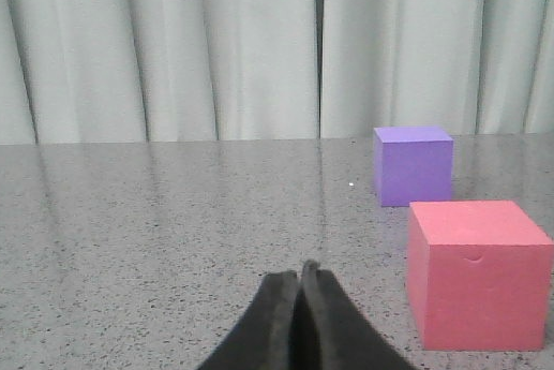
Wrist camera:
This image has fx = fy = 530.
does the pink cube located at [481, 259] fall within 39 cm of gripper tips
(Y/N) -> Y
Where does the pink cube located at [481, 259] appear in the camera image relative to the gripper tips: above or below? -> above
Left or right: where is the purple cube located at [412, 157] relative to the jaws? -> right
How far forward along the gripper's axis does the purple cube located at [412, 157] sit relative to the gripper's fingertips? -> about 33 cm
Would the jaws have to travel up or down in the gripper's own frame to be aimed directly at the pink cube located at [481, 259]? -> down
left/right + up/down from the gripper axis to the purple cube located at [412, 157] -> 10 cm to the right, 6 cm down
